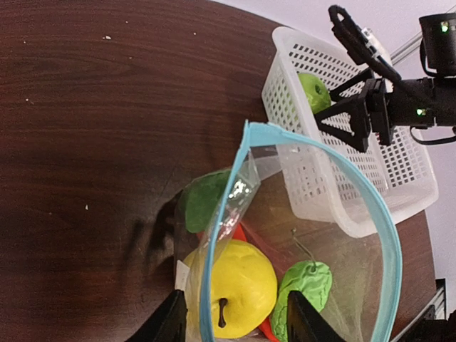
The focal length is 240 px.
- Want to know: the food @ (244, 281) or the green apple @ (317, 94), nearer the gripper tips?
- The food.
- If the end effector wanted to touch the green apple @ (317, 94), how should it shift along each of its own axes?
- Right 4.1 inches, up 2.7 inches, forward 9.7 inches.
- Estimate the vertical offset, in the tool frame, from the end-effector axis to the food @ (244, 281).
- Down 1.3 inches.
